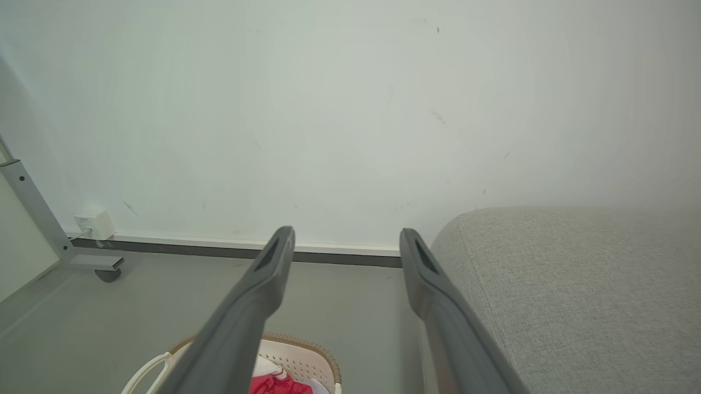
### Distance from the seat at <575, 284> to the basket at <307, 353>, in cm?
It's about 39.0 centimetres.

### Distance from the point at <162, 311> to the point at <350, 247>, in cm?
It's about 54.0 centimetres.

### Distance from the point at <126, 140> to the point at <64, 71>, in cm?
It's about 21.4 centimetres.

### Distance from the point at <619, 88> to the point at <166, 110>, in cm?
It's about 101.6 centimetres.

